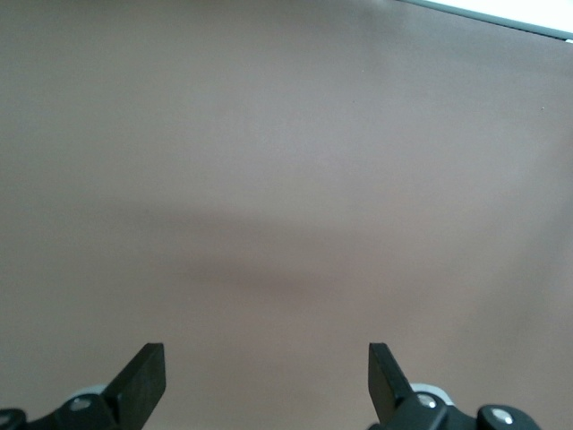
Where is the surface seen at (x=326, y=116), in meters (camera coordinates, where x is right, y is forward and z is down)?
(0.054, 0.509, -0.151)

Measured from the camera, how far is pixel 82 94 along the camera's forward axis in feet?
1.578

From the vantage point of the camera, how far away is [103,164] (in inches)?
19.55

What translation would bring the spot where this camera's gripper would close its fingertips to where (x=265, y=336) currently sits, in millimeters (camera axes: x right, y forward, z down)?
(-28, 388, 125)

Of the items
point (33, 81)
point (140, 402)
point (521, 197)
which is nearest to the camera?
point (140, 402)

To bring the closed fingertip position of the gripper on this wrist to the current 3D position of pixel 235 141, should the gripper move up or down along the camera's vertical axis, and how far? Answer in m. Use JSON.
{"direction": "up", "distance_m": 0.174}

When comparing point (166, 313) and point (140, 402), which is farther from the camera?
point (166, 313)

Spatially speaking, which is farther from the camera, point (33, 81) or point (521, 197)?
point (521, 197)

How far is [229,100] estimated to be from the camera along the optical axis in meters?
0.496

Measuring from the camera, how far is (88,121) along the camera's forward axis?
1.596 feet

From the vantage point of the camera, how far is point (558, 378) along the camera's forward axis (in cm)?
59.8

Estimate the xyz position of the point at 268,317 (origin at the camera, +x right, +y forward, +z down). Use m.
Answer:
(-0.033, 0.548, 0.156)

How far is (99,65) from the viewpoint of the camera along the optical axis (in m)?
0.477

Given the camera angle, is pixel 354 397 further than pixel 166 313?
Yes

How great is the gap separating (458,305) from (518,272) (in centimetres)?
11.2

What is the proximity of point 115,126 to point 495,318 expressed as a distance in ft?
2.188

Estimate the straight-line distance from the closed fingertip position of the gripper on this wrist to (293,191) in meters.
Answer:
0.372

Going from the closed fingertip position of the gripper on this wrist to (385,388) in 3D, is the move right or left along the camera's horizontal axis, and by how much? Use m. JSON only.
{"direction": "right", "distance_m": 0.044}

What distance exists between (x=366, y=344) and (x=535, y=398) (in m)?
0.323

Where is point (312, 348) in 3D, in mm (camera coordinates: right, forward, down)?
(38, 561, 210)

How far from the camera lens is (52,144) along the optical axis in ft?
1.600

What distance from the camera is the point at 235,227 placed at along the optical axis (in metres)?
0.524

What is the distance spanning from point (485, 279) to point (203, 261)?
0.454 metres

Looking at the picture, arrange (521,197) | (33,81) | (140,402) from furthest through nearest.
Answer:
(521,197), (33,81), (140,402)

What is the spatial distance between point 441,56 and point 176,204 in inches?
17.63

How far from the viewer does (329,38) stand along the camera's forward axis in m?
0.493

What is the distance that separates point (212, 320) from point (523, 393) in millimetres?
548
